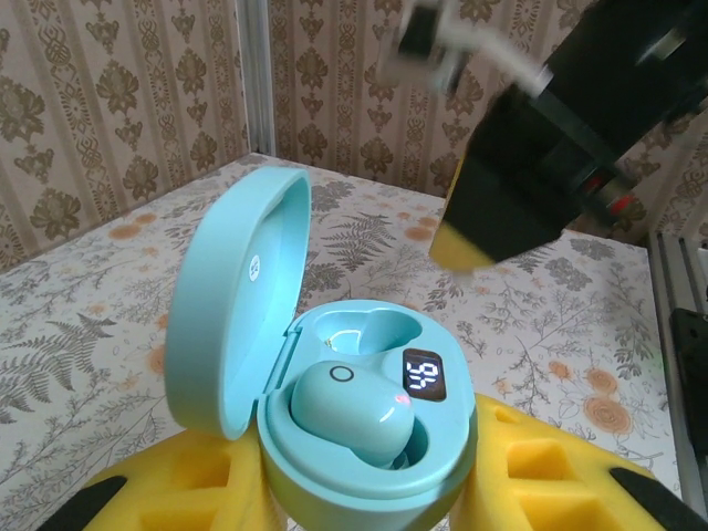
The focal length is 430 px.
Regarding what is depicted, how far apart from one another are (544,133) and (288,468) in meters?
0.162

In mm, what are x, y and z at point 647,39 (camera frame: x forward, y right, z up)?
(166, 113, 88)

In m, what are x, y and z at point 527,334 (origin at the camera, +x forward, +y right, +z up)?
(0.459, 0.181, -0.073)

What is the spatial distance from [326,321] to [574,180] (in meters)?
0.133

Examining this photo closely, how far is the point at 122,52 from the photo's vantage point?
59.7cm

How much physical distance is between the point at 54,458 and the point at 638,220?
779 millimetres

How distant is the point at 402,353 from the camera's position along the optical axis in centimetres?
9.0

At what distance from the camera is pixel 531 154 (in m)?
0.194

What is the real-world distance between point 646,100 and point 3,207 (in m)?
0.649

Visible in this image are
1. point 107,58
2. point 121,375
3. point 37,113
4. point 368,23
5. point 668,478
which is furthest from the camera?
point 368,23

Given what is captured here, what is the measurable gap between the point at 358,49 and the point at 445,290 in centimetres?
46.3

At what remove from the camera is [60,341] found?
419 mm

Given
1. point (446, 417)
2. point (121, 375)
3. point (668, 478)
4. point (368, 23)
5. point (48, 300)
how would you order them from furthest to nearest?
point (368, 23)
point (48, 300)
point (121, 375)
point (668, 478)
point (446, 417)

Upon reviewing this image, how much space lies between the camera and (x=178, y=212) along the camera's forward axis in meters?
0.642

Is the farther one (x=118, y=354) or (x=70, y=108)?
(x=70, y=108)

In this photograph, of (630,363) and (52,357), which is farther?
(630,363)

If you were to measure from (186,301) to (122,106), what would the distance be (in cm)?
69.3

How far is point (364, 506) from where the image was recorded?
6.1cm

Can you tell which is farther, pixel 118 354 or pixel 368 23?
pixel 368 23

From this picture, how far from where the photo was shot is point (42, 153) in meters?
0.543

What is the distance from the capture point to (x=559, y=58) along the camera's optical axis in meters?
0.189

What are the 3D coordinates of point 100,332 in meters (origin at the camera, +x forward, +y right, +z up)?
(0.432, -0.260, -0.067)

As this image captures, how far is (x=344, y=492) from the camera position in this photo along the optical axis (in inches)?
2.43
